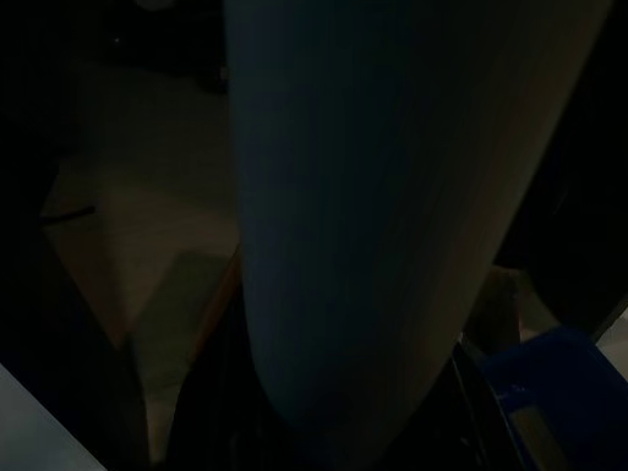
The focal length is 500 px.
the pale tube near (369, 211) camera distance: 5.2 cm
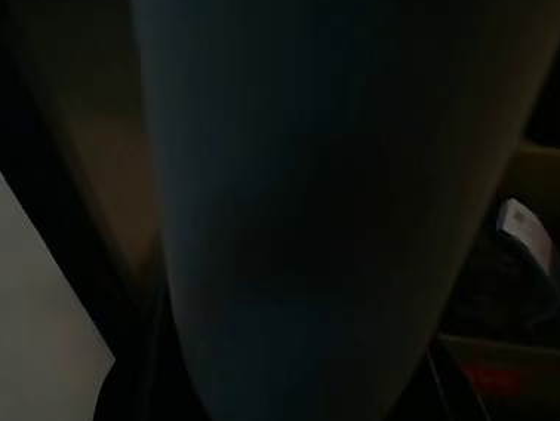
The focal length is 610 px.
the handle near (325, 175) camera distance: 5.1 cm
